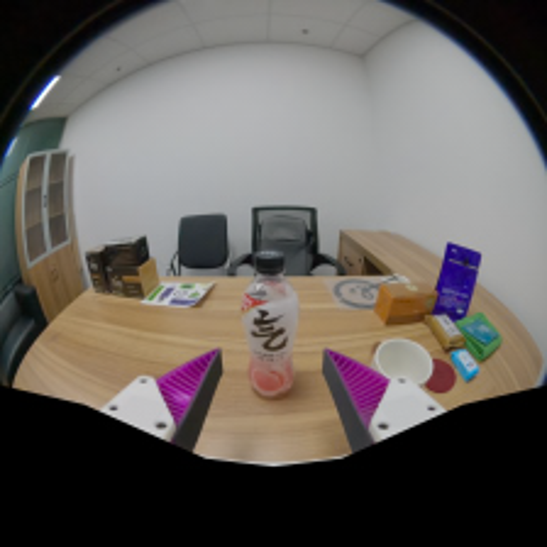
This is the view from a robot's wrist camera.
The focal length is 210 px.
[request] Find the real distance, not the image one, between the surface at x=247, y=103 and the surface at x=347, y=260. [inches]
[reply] 56.3 in
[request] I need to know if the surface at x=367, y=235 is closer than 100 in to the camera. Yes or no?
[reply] yes
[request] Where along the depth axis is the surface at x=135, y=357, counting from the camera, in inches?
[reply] 12.8 in
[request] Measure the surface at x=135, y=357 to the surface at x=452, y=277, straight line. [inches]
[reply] 29.5 in
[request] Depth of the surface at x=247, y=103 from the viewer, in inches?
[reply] 50.8 in
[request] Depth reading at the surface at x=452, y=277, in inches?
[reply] 15.8 in
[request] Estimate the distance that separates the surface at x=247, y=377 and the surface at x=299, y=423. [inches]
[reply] 4.6 in
